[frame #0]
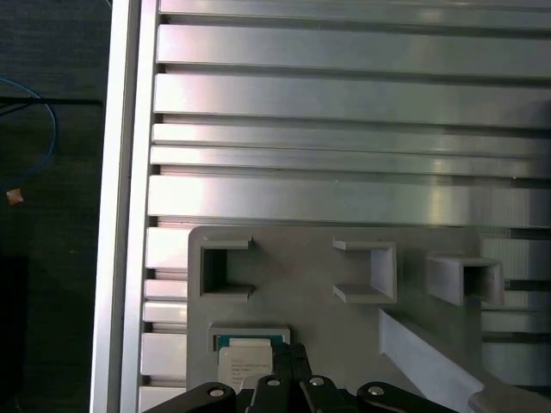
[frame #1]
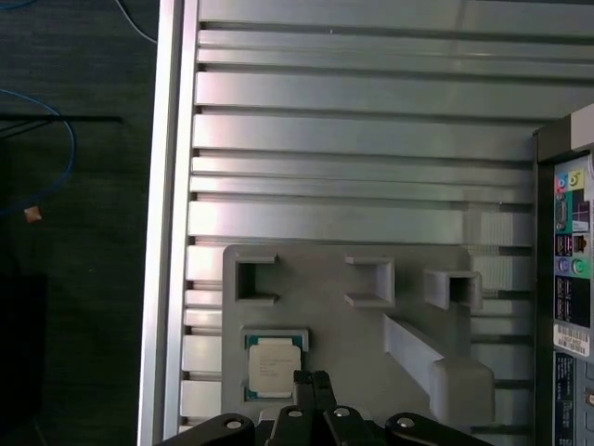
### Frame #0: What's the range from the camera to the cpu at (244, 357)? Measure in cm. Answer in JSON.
{"result_cm": 23.3}

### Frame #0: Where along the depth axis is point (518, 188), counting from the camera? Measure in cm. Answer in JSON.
{"result_cm": 26.3}

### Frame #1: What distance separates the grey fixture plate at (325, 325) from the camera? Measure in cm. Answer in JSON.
{"result_cm": 32.0}

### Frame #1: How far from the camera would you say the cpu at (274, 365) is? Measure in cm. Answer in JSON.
{"result_cm": 30.2}

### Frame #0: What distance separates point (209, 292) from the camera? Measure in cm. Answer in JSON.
{"result_cm": 21.6}

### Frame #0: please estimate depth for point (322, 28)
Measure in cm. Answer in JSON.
{"result_cm": 26.6}

